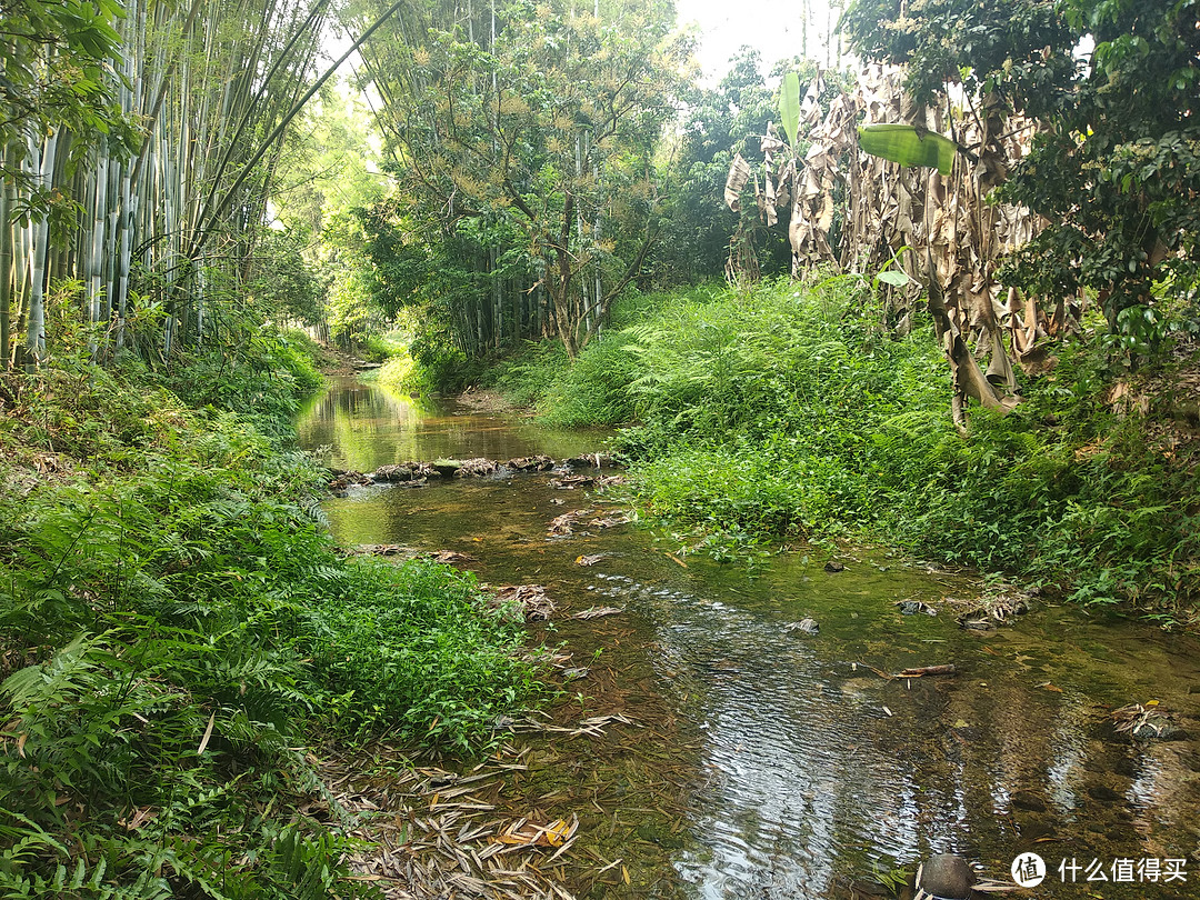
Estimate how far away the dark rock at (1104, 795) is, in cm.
248.0
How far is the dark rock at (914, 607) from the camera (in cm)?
420.3
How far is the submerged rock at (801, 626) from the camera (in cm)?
401.2
